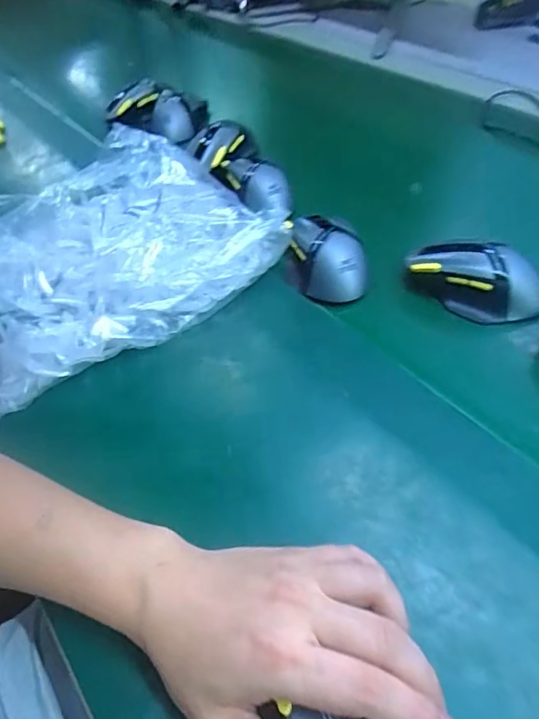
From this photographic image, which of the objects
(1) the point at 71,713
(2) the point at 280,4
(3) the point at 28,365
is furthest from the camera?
(2) the point at 280,4

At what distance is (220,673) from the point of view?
0.233 metres

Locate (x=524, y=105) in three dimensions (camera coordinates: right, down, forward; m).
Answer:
(0.299, -0.298, 0.618)

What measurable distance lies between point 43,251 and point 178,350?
0.184 meters

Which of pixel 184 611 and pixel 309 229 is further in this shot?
pixel 309 229

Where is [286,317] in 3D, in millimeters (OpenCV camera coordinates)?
(15, -38, 459)

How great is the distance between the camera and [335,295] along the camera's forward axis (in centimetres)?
45.7

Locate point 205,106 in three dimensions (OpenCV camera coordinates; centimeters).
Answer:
(-9.1, -35.8, 73.4)

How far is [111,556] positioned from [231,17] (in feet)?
3.539

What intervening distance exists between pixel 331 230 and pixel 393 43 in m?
0.536

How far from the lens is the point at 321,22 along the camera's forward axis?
943mm

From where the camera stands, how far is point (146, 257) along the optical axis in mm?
453

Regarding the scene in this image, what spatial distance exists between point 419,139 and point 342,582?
1.969ft

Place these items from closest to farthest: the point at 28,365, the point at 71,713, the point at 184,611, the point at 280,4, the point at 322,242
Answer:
the point at 184,611 → the point at 71,713 → the point at 28,365 → the point at 322,242 → the point at 280,4

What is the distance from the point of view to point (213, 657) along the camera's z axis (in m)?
0.237

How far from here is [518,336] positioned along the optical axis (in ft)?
1.369

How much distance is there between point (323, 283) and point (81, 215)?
267mm

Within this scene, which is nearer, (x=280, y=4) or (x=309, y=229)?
(x=309, y=229)

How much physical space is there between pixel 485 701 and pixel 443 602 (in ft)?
0.163

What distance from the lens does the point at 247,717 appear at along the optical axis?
24.2cm

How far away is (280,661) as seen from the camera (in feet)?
0.734

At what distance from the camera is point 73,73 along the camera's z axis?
107.1 cm

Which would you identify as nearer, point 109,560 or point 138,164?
point 109,560
